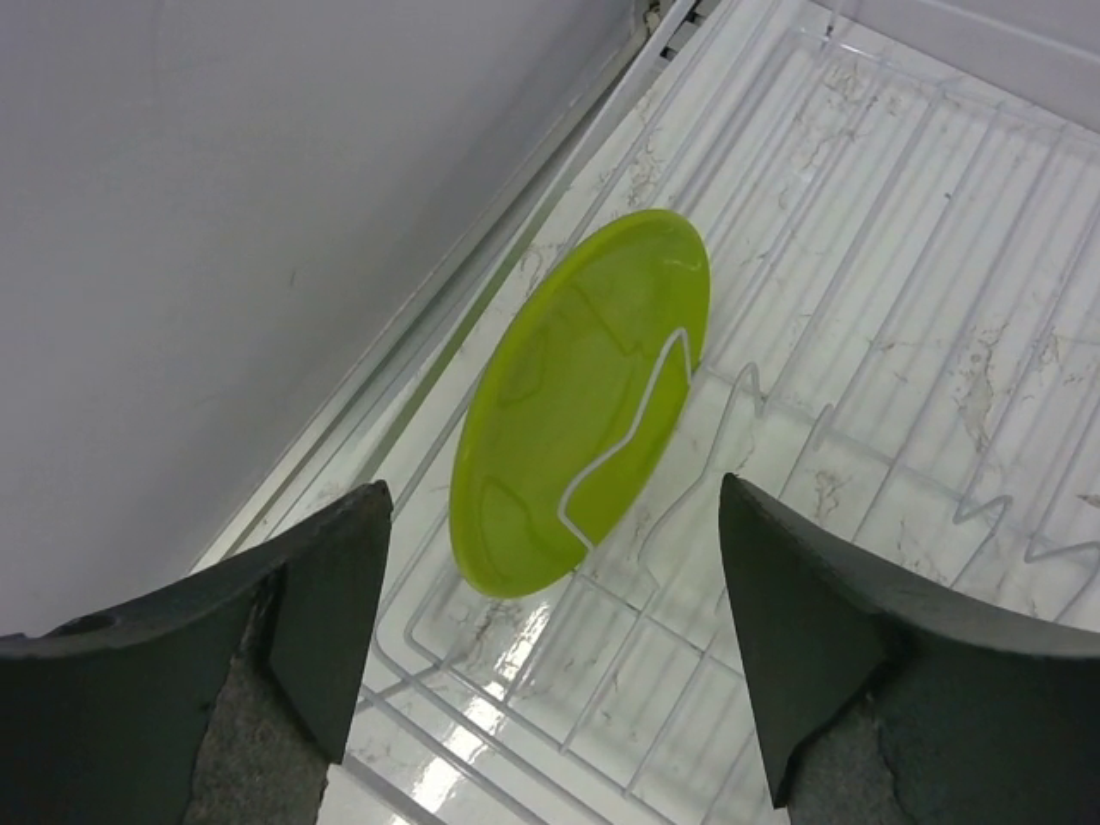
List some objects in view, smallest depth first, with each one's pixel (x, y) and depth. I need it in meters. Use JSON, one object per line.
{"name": "green plate", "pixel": [580, 399], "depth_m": 0.214}
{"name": "white wire dish rack", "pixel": [903, 351], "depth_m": 0.318}

